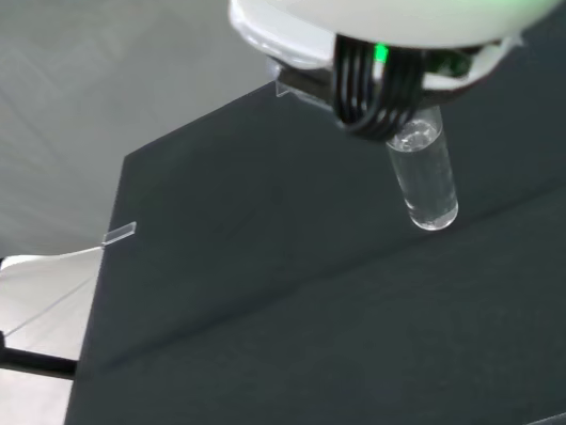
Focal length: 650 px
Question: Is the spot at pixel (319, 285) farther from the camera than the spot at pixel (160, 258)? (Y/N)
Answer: N

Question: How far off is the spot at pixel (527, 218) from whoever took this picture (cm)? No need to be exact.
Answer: 49 cm

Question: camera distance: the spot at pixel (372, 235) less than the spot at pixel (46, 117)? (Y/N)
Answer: Y

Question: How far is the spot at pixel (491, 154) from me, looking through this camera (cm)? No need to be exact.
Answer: 54 cm

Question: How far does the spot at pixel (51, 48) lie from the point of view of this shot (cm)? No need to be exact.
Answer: 107 cm

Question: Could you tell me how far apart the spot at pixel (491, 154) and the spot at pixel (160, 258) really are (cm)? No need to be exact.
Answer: 34 cm

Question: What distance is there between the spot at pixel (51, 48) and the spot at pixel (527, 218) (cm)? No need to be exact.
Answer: 85 cm

